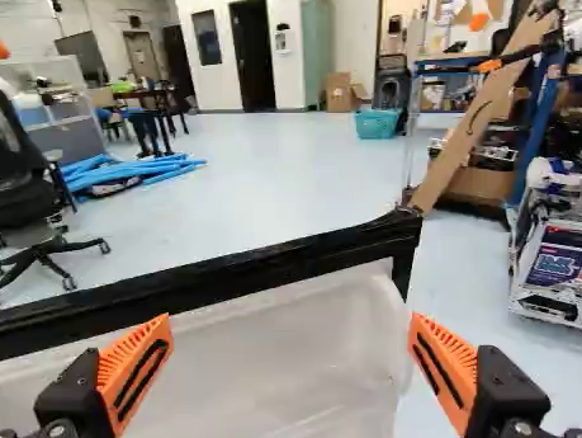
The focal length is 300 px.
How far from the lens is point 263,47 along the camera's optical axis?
6.225 m

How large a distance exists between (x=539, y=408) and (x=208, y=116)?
7.522 meters

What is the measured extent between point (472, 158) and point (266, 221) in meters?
1.378

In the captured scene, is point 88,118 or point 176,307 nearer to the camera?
point 176,307

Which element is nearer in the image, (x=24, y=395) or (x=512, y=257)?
(x=24, y=395)

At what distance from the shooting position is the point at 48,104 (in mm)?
2190

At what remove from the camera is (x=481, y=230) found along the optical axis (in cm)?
186.9

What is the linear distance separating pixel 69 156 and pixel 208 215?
71.61 inches

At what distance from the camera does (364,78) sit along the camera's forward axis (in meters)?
6.169

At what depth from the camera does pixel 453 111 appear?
162.67 inches

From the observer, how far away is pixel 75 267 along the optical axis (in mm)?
1764

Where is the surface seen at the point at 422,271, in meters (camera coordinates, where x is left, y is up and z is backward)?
(-0.677, -0.270, -1.542)

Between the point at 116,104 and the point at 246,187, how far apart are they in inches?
142.94

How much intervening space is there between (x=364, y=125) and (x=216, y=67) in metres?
4.269

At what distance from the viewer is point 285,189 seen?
2.672 metres

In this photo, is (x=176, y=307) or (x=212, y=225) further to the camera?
(x=212, y=225)

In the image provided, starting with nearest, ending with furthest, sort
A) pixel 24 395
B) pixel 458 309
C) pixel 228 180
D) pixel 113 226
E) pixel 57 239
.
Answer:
pixel 24 395
pixel 458 309
pixel 57 239
pixel 113 226
pixel 228 180

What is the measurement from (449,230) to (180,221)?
6.004 ft

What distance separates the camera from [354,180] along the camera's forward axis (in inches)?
108.08

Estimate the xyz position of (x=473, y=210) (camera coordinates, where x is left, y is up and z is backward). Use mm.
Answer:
(-1258, 55, -2117)

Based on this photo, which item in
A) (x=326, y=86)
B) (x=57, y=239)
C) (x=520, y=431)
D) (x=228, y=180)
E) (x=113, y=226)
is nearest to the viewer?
(x=520, y=431)

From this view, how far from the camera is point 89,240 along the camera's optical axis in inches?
81.69

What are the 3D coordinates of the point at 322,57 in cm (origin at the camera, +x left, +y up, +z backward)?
(-60.0, 302.9, -615.2)
